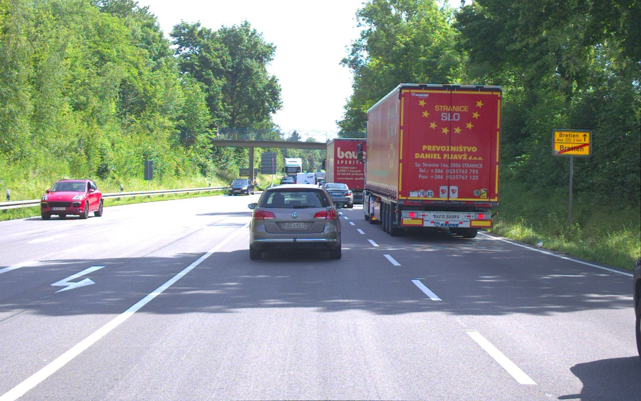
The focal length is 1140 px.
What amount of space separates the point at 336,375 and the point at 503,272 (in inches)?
423

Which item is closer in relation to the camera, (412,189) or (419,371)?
(419,371)

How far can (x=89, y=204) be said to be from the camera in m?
49.6

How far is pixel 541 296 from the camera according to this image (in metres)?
15.6

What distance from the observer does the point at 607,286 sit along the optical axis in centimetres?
1718

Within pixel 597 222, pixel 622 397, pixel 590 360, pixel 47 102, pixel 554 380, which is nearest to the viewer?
pixel 622 397

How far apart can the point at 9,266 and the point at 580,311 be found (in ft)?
37.4

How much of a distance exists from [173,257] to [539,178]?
99.5 ft

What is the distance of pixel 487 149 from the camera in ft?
92.9

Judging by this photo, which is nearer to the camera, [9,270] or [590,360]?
[590,360]

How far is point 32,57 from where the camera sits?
71908 millimetres

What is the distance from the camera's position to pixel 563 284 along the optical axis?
1719cm

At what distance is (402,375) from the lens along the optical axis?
9.17 meters

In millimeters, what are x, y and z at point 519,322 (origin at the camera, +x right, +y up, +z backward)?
(2214, -1378, -12561)

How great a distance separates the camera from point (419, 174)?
28.3 meters

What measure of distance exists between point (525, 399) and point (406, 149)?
857 inches

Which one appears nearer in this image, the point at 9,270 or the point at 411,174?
the point at 9,270

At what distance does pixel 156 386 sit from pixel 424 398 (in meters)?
2.02

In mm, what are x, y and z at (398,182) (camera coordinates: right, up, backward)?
(2247, 378, -32297)

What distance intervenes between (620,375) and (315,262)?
1243 centimetres

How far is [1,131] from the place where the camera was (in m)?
66.6

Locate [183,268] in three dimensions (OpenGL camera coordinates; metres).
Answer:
(-2.38, -1.26, -20.09)

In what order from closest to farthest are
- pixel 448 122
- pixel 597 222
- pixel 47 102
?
pixel 448 122 → pixel 597 222 → pixel 47 102
